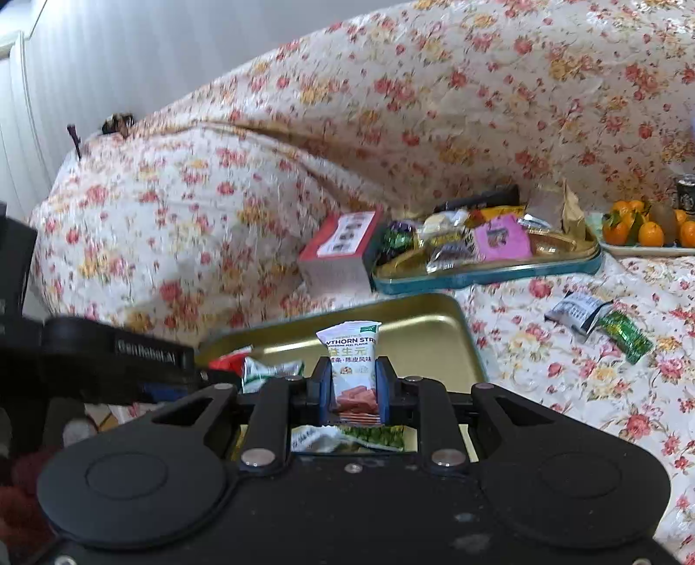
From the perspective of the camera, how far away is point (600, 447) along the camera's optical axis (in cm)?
4.9

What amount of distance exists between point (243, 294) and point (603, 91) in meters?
0.582

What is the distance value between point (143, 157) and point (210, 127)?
0.474 ft

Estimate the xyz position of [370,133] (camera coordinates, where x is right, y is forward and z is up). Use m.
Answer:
(0.021, 0.463, 0.235)

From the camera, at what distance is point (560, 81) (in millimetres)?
311

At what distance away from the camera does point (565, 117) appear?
13.56 inches

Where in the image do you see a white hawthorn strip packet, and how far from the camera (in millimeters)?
(353, 370), 135 millimeters

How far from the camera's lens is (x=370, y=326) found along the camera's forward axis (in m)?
0.156

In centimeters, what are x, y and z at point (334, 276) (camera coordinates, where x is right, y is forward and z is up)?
(-3.0, 44.2, 1.3)

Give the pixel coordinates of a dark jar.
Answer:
(684, 191)

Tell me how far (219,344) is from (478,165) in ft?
1.501

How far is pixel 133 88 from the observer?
0.620 m

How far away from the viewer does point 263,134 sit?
507mm

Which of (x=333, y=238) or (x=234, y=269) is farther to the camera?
(x=333, y=238)

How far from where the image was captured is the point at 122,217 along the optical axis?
33.6cm

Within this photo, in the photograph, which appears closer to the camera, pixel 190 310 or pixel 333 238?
pixel 190 310

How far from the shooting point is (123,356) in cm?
12.0

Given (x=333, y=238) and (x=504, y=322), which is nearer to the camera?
(x=504, y=322)

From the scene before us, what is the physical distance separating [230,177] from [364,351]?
1.311 ft
